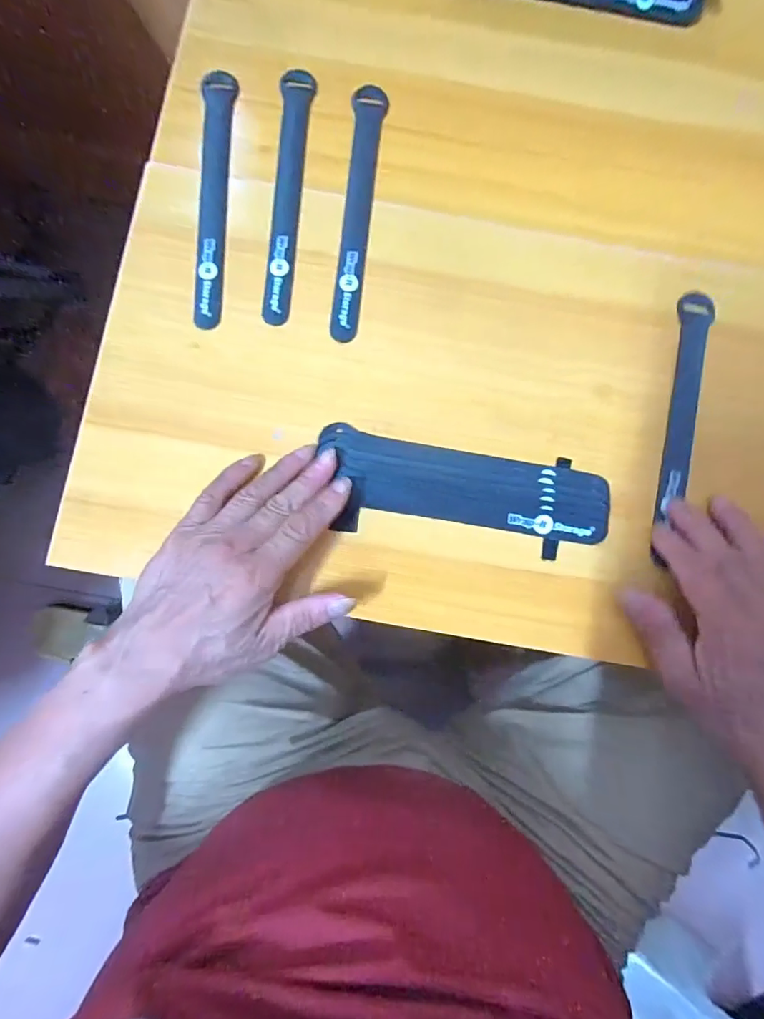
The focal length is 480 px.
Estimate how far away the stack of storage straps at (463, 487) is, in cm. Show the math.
Opposite edges: (337, 474), (611, 506)
Actual size ≈ 18.9 cm
Size in pixels = √((611 - 337)² + (506 - 474)²) = 276 px
Depth = focal length · actual size / size in pixels = 480 · 18.9 / 276 = 32.9 cm
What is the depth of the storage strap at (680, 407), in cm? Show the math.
Opposite edges: (689, 291), (664, 517)
Actual size ≈ 15.9 cm
Size in pixels = √((689 - 664)² + (517 - 291)²) = 227 px
Depth = focal length · actual size / size in pixels = 480 · 15.9 / 227 = 33.6 cm
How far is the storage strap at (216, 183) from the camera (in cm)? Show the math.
Opposite edges: (220, 70), (211, 329)
Actual size ≈ 18.8 cm
Size in pixels = √((220 - 211)² + (329 - 70)²) = 259 px
Depth = focal length · actual size / size in pixels = 480 · 18.8 / 259 = 34.8 cm
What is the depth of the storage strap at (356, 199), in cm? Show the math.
Opposite edges: (372, 85), (346, 343)
Actual size ≈ 19.0 cm
Size in pixels = √((372 - 346)² + (343 - 85)²) = 259 px
Depth = focal length · actual size / size in pixels = 480 · 19.0 / 259 = 35.2 cm
